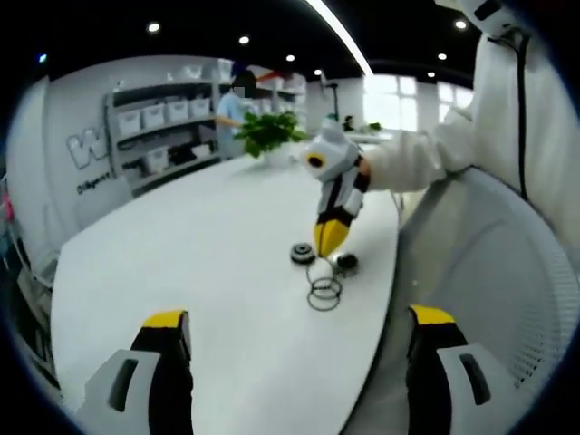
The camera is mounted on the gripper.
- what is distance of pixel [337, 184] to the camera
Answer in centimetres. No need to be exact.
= 29
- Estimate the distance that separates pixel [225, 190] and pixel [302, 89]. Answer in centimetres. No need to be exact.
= 459
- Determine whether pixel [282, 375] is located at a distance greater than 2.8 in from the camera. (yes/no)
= yes
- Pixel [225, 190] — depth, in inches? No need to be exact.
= 28
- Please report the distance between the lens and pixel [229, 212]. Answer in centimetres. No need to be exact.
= 52
